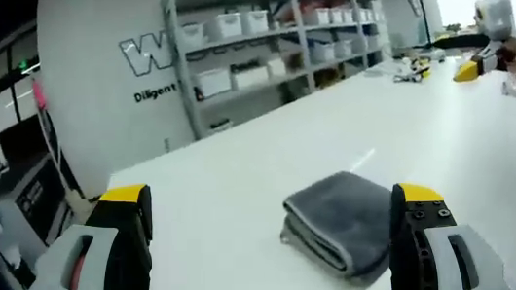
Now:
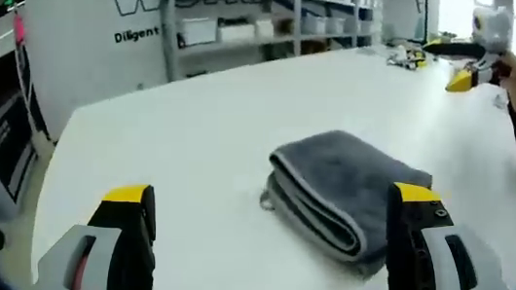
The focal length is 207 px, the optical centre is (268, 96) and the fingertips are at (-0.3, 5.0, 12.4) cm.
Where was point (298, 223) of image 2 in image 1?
[309, 251]
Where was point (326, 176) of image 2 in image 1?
[326, 216]
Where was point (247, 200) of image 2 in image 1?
[267, 241]
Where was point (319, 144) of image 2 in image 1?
[321, 189]
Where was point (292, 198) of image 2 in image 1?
[302, 234]
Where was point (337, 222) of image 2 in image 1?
[333, 250]
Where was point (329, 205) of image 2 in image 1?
[327, 239]
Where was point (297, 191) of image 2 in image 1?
[304, 229]
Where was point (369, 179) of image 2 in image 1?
[362, 213]
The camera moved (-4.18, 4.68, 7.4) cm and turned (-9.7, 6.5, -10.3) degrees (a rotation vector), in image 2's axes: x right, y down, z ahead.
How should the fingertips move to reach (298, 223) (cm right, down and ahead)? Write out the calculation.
Same point in image 1: (309, 251)
Lens distortion: noticeable, but triangulation still works here
Without the rotation = (309, 251) rotated by (9.7, -6.5, 10.3) degrees = (260, 203)
Shift in x = 260 - 298 = -38 px
Pixels from centre = 260 - 268 = -8 px
Depth = (focal length * move right - pixels from centre * move ahead) / shift = (207 * (-4.18) - (-8) * 7.4) / (-38) = (-865.26 - (-59.2)) / (-38) = -806.06 / (-38) = 21.2 cm
Right of the camera ≈ 3.6 cm
Down from the camera ≈ 15.1 cm
From the fingertips = (right, down, depth) - fingertips = (3.6, 15.1, 21.2) - (-0.3, 5.0, 12.4) = (3.9, 10.1, 8.8) cm
If I closed now, would that point be between the fingertips? no
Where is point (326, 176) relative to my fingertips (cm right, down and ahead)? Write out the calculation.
Same point in image 1: (326, 216)
Lens distortion: noticeable, but triangulation still works here
Without the rotation = (326, 216) rotated by (9.7, -6.5, 10.3) degrees = (281, 177)
Shift in x = 281 - 326 = -45 px
Pixels from centre = 281 - 268 = 13 px
Depth = (focal length * move right - pixels from centre * move ahead) / shift = (207 * (-4.18) - 13 * 7.4) / (-45) = (-865.26 - 96.2) / (-45) = -961.46 / (-45) = 21.4 cm
Right of the camera ≈ 6.5 cm
Down from the camera ≈ 9.0 cm
From the fingertips = (right, down, depth) - fingertips = (6.5, 9.0, 21.4) - (-0.3, 5.0, 12.4) = (6.8, 4.0, 9.0) cm
If I closed now, would that point be between the fingertips? no
